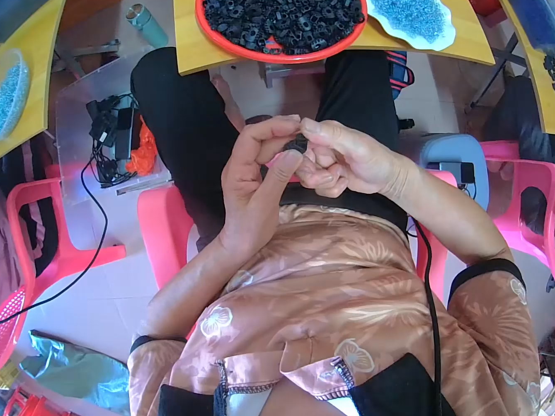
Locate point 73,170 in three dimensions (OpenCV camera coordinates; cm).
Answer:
(-49.6, -9.9, 47.6)

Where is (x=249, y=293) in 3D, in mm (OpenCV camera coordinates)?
(-29, 88, 254)

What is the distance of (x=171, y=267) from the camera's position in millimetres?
345

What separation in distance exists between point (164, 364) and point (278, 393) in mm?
149

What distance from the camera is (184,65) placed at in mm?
301

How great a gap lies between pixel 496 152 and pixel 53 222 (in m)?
1.30

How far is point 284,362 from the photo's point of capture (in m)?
0.16

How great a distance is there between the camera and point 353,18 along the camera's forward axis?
0.27 metres

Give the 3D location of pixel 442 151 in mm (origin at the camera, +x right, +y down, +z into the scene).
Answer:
(412, -146, 536)

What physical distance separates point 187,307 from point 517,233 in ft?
3.20

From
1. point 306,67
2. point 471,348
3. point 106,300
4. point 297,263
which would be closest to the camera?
point 471,348

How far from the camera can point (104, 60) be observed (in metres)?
0.68

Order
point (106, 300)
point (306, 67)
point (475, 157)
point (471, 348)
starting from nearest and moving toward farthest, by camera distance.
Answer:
point (471, 348) < point (475, 157) < point (306, 67) < point (106, 300)

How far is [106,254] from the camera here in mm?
775

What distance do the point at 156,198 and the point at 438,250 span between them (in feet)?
1.53

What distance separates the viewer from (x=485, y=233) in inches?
9.05

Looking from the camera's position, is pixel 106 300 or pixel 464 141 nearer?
pixel 464 141

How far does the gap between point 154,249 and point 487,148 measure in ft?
2.98

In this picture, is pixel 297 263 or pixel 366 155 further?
pixel 297 263

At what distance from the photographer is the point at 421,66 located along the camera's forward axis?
785 millimetres

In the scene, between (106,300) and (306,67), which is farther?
(106,300)

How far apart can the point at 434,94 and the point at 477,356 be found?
0.99 m

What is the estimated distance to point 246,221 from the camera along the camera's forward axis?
22.6cm
